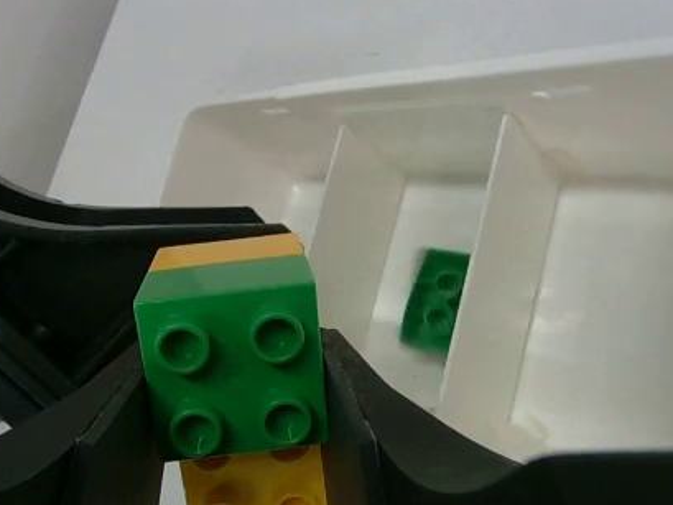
### Depth of the spot at (491, 295) from the viewer?
A) 45.1 centimeters
B) 76.7 centimeters
C) 130.4 centimeters
D) 26.5 centimeters
D

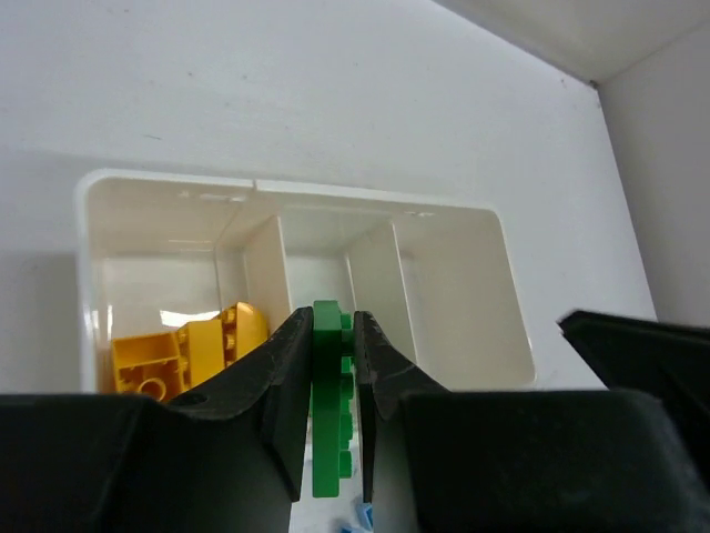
### Depth of the spot at (172, 100) from the viewer?
A) 5.6 centimeters
B) 17.6 centimeters
C) 9.9 centimeters
D) 31.2 centimeters
D

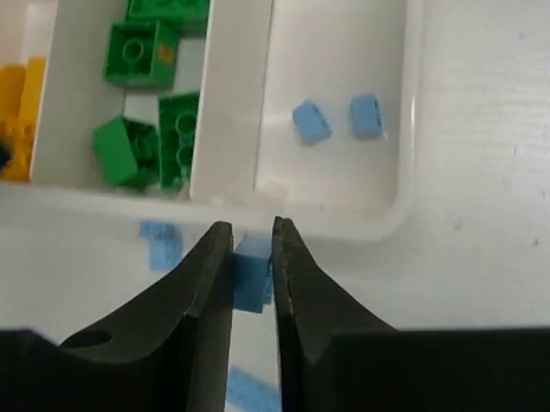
### Depth of the spot at (131, 14) from the viewer?
A) 15.1 centimeters
B) 8.2 centimeters
C) 27.8 centimeters
D) 51.2 centimeters
C

